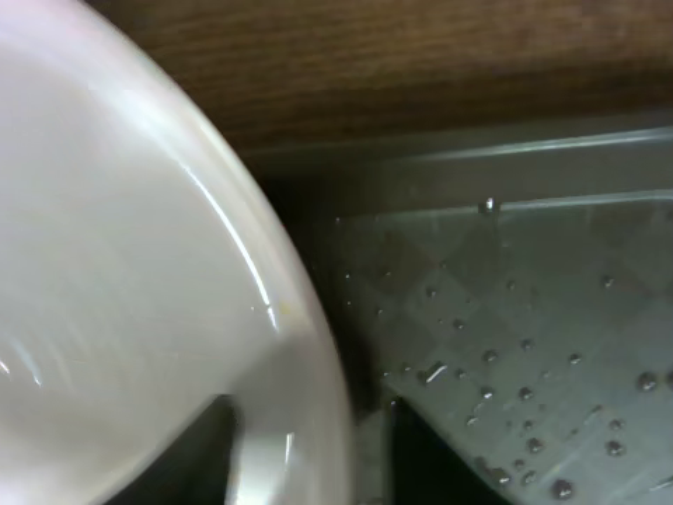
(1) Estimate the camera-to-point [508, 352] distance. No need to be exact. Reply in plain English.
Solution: I'd estimate 105 millimeters.
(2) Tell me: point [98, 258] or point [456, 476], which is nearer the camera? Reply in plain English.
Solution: The closer one is point [456, 476].
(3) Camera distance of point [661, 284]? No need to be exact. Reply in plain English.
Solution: It's 100 millimeters away.
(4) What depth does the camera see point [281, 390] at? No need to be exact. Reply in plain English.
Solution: About 107 millimeters from the camera.
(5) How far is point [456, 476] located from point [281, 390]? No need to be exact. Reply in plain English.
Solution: That's roughly 53 millimeters.
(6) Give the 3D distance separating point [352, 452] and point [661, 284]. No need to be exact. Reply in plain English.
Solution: That's roughly 78 millimeters.
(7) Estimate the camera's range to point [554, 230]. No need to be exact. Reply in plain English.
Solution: Its depth is about 101 millimeters.
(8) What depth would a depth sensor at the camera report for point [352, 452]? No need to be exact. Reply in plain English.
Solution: Its depth is about 110 millimeters.
